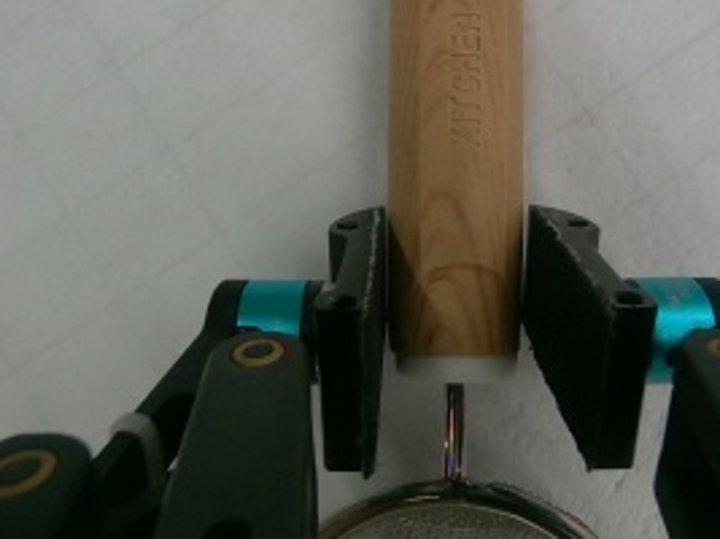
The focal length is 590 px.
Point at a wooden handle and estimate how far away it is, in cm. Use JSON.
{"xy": [457, 12], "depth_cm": 8.7}
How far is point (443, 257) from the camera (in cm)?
8.4
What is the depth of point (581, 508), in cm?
10.3
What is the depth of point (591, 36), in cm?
11.1
